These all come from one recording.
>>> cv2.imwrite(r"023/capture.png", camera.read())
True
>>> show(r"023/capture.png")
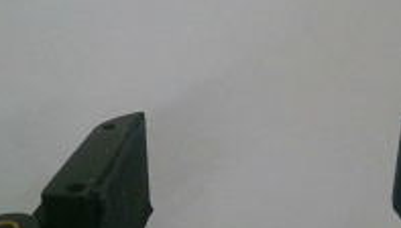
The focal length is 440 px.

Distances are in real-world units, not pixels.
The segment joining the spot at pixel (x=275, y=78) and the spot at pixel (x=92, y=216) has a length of 14.8cm.
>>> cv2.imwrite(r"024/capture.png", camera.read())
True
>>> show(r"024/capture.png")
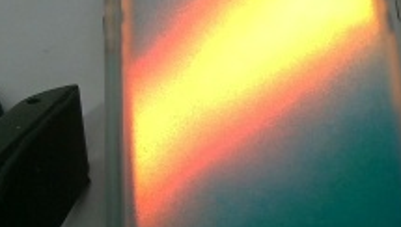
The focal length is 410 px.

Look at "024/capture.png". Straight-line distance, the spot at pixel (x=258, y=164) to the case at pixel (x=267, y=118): 1.2cm.
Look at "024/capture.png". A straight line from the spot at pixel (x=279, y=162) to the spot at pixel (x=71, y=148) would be 4.7cm long.
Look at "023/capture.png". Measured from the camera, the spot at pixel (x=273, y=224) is 17.0cm away.
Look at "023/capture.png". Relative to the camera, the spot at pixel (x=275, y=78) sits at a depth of 20.6cm.
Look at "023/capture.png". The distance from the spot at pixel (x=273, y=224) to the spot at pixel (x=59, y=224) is 11.3cm.
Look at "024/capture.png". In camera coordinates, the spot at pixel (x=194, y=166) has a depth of 9.9cm.
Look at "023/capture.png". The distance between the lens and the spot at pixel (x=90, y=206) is 7.1cm.
